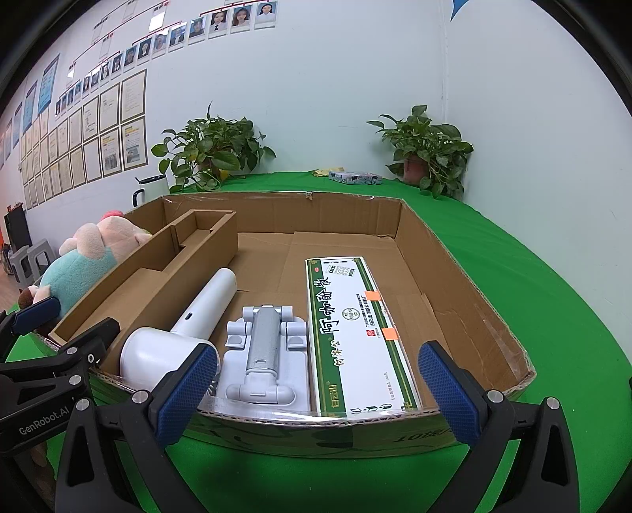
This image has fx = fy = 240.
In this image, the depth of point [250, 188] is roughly 30.4 inches.
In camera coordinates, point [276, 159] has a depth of 42.5 inches.
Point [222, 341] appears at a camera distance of 7.5 inches.
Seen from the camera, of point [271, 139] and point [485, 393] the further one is point [271, 139].
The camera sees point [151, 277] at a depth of 7.8 inches.
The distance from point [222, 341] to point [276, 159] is 42.8 inches.
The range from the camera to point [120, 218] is 8.3 inches.
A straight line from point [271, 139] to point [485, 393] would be 48.0 inches long.
